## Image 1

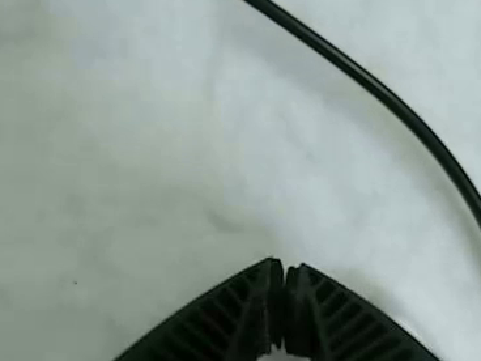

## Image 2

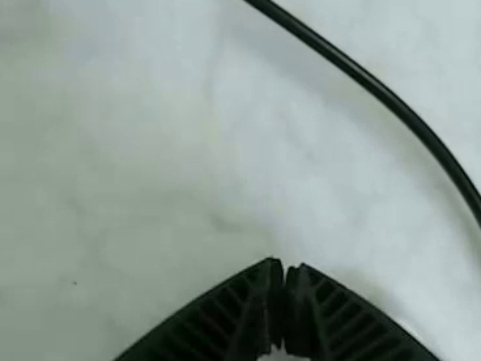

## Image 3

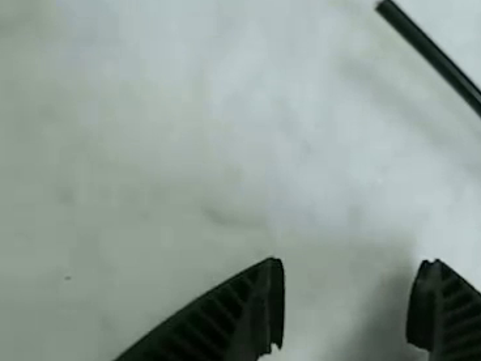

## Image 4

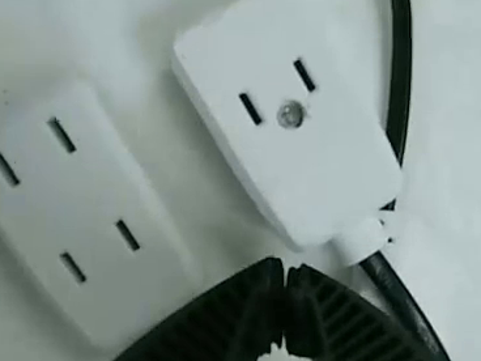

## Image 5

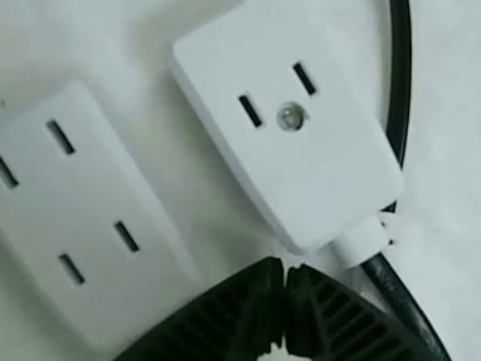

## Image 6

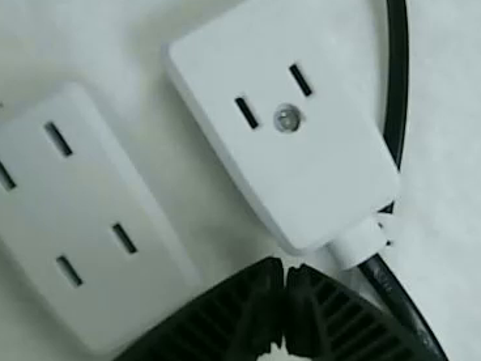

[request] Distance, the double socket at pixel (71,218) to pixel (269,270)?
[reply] ~4.8 cm
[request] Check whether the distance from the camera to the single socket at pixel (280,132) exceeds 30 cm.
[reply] nope
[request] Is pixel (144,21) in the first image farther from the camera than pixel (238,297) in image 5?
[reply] yep
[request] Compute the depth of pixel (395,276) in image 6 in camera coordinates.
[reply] ~14.4 cm
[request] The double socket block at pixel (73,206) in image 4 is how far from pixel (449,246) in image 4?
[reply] ~9.0 cm
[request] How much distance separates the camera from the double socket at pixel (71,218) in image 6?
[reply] ~14.1 cm
